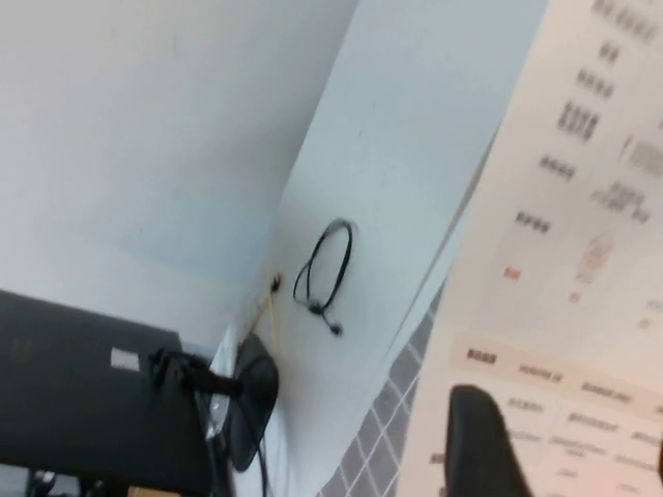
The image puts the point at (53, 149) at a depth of 1142mm.
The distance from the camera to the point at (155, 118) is 1158mm.
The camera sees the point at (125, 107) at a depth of 1133mm.
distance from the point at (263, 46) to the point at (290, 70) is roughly 68mm
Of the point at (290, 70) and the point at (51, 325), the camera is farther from the point at (290, 70).
